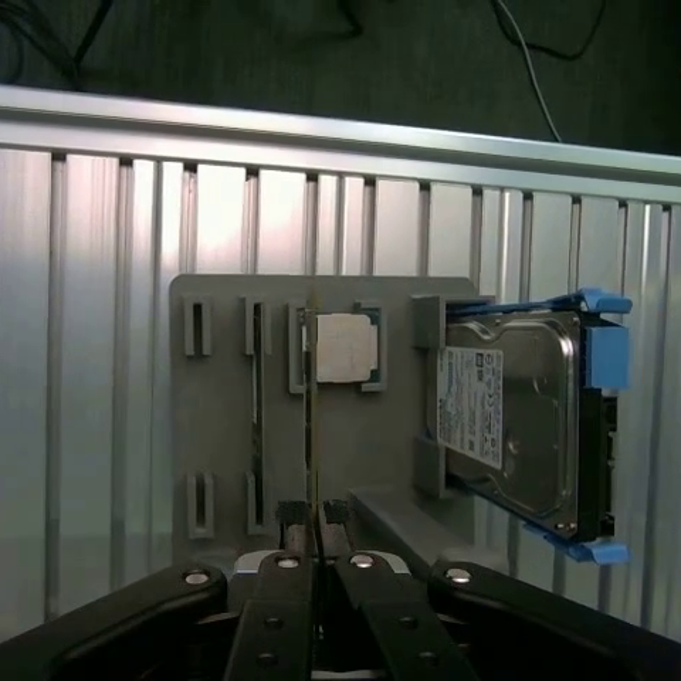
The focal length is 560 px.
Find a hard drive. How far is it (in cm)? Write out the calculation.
Position in the image: (524, 433)
Opposite edges: (522, 312), (522, 517)
Apparent size = 517 − 312 = 205 px
True size ≈ 10.0 cm
Distance from the camera = focal length × true size ÷ apparent size = 560 × 10.0 ÷ 205 = 27.3 cm
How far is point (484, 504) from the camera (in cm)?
40.2
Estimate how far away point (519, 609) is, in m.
0.091
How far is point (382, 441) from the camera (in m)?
0.375
